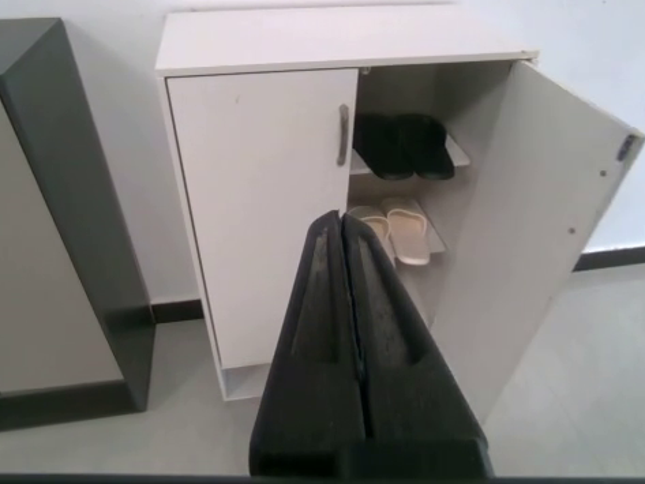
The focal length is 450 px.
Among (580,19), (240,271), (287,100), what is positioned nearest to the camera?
(287,100)

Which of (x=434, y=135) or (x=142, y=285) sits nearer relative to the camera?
(x=434, y=135)

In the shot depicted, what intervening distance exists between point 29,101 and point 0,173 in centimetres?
10.3

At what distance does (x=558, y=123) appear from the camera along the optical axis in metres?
0.596

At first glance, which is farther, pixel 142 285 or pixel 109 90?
pixel 142 285

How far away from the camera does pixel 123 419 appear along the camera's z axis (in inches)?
38.63

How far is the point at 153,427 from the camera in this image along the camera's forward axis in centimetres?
97.5

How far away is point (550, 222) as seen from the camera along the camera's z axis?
25.29 inches

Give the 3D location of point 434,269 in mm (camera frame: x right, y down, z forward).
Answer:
(239, 60, 989)

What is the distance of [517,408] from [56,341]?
0.995m

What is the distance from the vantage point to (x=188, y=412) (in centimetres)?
100.3

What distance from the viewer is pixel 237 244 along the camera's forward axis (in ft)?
2.411

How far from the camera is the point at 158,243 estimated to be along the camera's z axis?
1.033m

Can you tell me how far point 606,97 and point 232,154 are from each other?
909 mm

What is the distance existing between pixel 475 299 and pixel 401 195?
29.9cm

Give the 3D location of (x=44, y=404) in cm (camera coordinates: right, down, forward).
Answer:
(-59.0, 34.4, 91.9)

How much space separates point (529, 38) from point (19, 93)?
905 mm

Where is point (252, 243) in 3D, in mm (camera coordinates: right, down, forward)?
(-117, 3, 740)

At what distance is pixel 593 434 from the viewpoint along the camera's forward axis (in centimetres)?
103.4

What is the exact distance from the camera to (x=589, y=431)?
1.039 meters

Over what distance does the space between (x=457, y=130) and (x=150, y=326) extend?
0.837 meters

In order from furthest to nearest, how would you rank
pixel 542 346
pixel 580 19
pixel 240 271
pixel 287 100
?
pixel 542 346 → pixel 580 19 → pixel 240 271 → pixel 287 100
